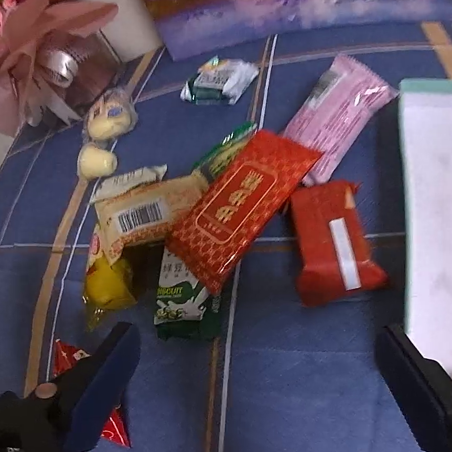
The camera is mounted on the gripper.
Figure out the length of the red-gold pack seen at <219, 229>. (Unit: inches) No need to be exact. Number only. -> 5
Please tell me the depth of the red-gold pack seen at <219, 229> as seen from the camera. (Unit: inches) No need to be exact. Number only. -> 8
